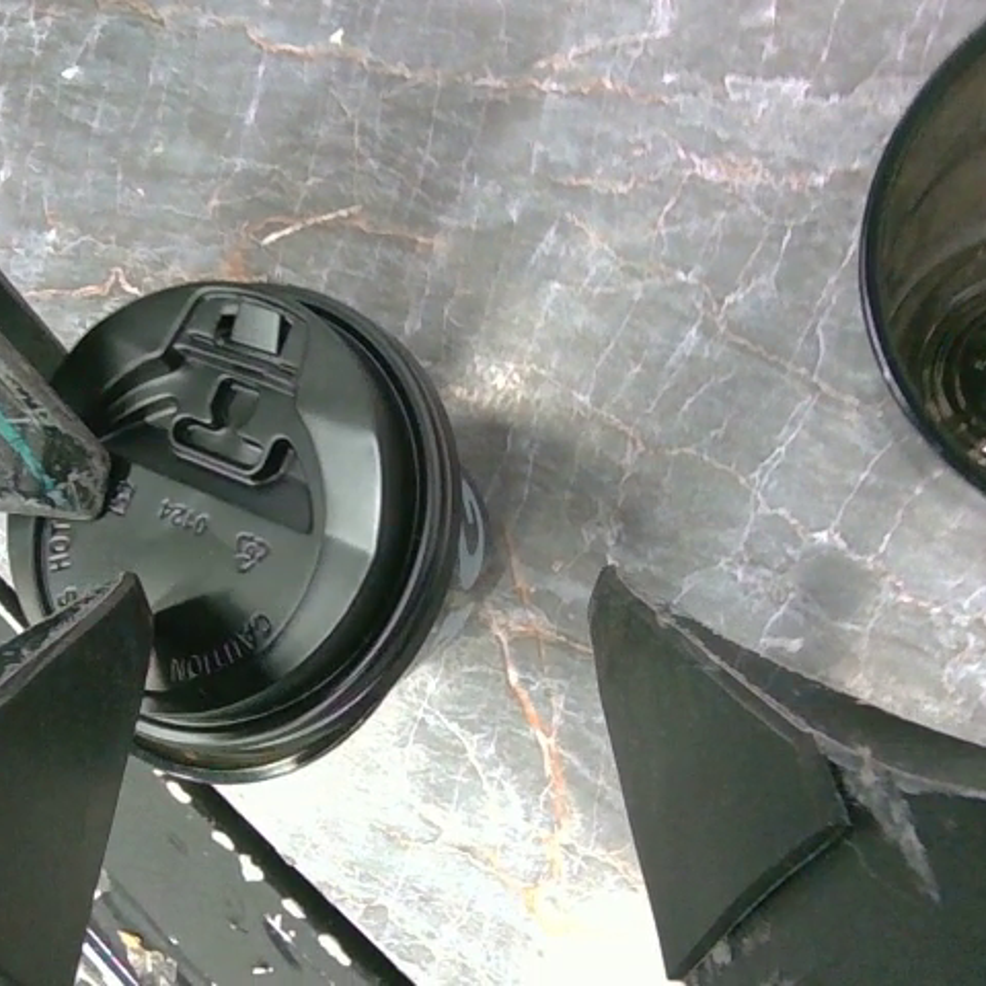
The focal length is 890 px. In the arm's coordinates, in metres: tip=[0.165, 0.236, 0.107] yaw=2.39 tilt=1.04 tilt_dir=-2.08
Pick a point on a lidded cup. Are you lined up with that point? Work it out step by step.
Lidded cup: pixel (229, 524)
Spot straight below the gripper: (368, 595)
Offset right in the image ~ -0.025 m
Offset up in the image ~ 0.012 m
Image right, in the arm's axes = (cos(yaw), sin(yaw)) = (cos(2.39), sin(2.39)) = (-0.731, 0.683)
Image up, in the arm's axes = (-sin(yaw), cos(yaw)) = (-0.683, -0.731)
Move = offset right * image right + offset up * image up = -0.025 * (-0.731, 0.683) + 0.012 * (-0.683, -0.731) = (0.010, -0.026) m
New position = tip + move = (0.165, 0.236) + (0.010, -0.026) = (0.175, 0.210) m
Length of the move = sqrt(0.010**2 + (-0.026)**2) = 0.028 m
Lined up (within 0.02 m)? 0.028 >= 0.02, so no
